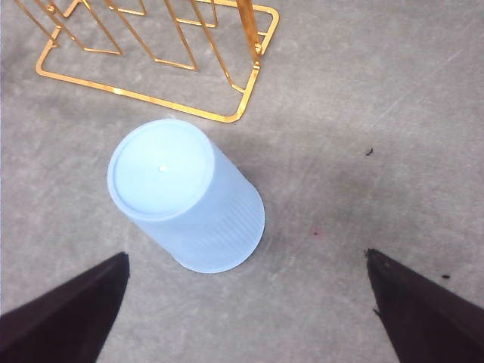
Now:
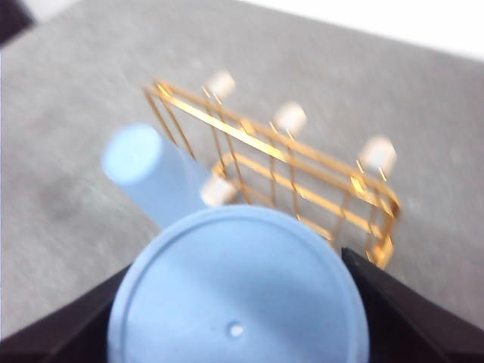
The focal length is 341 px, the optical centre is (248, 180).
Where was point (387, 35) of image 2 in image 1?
out of view
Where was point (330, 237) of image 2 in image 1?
[215, 30]
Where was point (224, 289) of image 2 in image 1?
moved
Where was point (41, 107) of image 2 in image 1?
out of view
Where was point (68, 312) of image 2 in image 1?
on the gripper
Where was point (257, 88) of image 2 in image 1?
out of view
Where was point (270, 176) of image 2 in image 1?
out of view
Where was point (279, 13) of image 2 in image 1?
out of view
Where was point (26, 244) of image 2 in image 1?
out of view
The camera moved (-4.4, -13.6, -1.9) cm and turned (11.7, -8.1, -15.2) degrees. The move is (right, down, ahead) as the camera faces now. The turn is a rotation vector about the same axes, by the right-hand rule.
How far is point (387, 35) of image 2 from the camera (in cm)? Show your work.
In image 1: out of view, so can't triangulate
Estimated depth ≈ 55.6 cm
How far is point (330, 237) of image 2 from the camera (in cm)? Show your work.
In image 1: (215, 30)
Lens distortion: small
Corrected for the turn = (215, 30) rotated by (-11.7, 8.1, 15.2) degrees = (293, 109)
Disparity in y = 109 - 237 = -128 px
Pixels from centre = 109 - 180 = -71 px
Depth = (focal length * move down - pixels from centre * move ahead) / disparity = (341 * (-13.6) - (-71) * (-1.9)) / (-128) = (-4637.6 - 134.9) / (-128) = -4772.5 / (-128) = 37.3 cm
